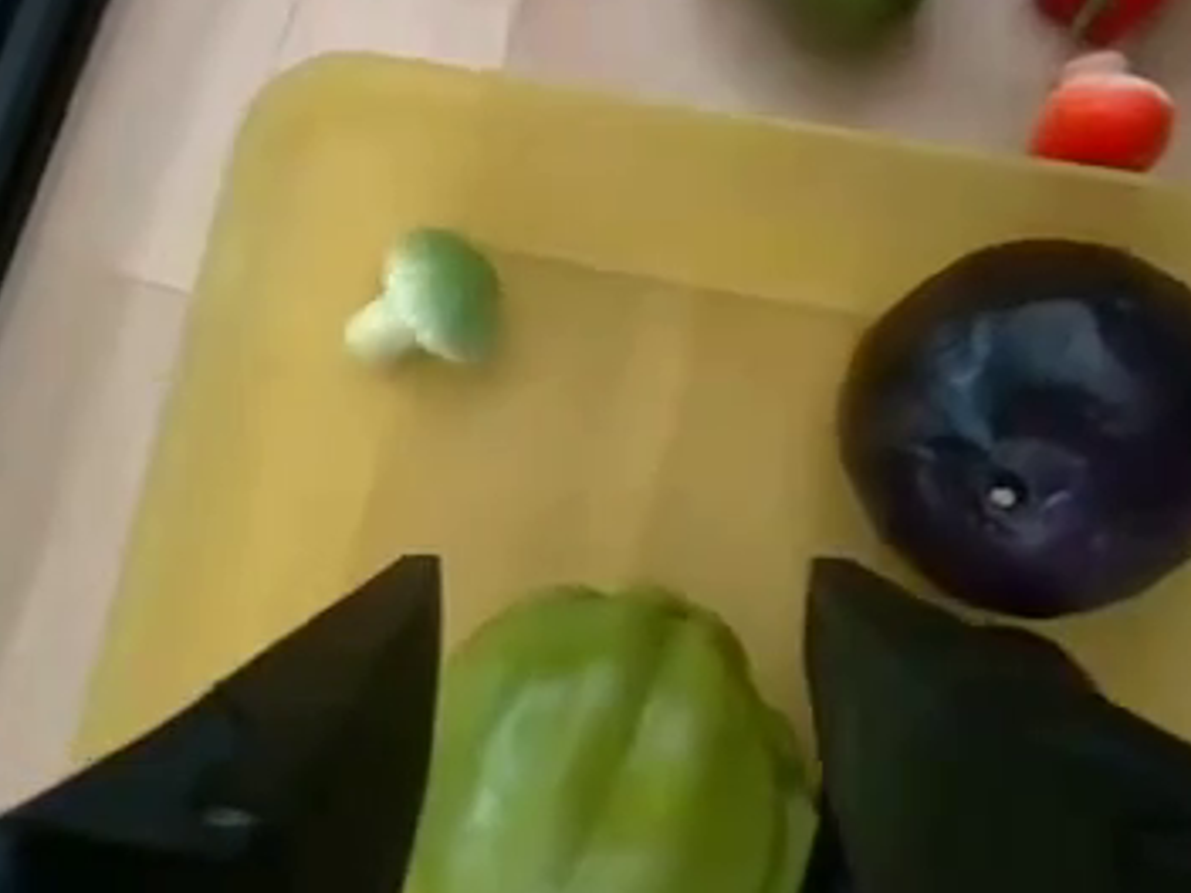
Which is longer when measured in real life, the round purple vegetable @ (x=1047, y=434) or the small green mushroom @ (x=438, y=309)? round purple vegetable
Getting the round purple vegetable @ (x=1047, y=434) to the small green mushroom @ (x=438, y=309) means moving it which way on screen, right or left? left
